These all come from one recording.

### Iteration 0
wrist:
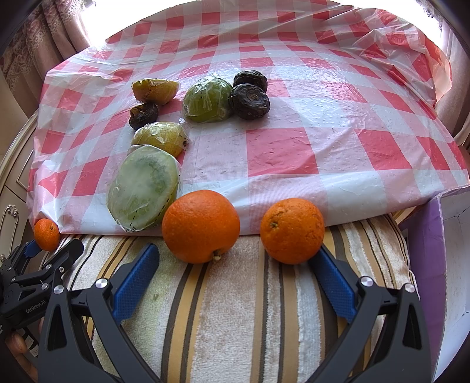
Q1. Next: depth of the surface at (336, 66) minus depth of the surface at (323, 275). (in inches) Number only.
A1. 5.9


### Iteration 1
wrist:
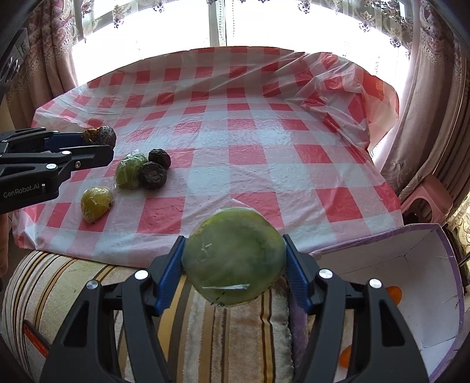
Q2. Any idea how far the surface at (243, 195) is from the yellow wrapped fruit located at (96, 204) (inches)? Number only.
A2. 8.0

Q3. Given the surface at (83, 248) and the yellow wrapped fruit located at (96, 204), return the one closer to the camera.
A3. surface at (83, 248)


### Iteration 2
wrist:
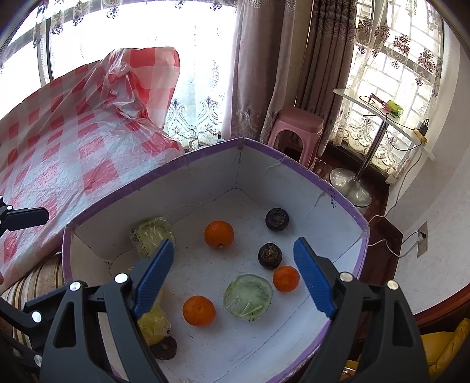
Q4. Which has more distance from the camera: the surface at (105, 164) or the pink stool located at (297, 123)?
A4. pink stool located at (297, 123)

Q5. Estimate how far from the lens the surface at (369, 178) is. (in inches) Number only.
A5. 52.2

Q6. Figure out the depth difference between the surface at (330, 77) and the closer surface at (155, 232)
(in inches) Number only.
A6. 28.4

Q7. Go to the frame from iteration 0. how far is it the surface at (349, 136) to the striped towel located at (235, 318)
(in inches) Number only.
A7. 7.0

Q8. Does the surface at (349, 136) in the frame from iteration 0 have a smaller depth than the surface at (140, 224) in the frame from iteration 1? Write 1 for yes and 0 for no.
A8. 1

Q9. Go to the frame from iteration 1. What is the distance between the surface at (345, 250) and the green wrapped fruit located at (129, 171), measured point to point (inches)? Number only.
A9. 11.7

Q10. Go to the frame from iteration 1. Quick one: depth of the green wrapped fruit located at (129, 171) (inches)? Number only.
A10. 8.9

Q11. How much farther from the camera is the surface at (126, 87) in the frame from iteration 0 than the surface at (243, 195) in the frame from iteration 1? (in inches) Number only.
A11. 3.7

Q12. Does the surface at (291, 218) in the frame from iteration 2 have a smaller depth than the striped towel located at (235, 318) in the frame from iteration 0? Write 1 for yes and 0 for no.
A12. 0

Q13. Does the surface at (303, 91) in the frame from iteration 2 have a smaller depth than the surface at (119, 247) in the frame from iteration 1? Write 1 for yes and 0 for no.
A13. 0

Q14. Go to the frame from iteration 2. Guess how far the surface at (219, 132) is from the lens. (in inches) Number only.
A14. 47.8

